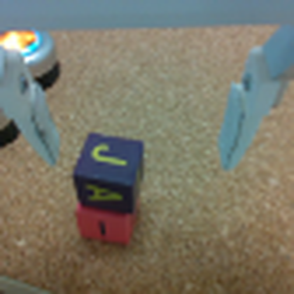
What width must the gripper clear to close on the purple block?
about 3.6cm
